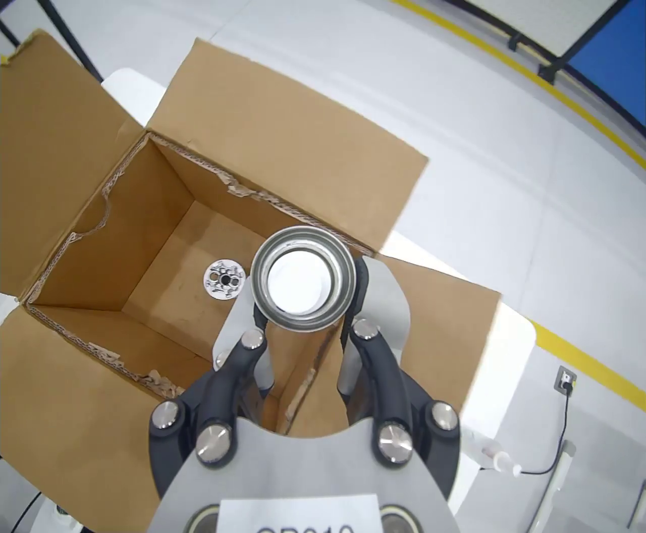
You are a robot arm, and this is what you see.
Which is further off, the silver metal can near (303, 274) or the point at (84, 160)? The point at (84, 160)
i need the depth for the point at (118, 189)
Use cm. 27.3 centimetres
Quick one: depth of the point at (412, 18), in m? 1.429 metres
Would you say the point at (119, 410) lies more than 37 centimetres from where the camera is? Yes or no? No
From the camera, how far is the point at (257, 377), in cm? 8.7 centimetres
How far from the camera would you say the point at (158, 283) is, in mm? 389 millimetres
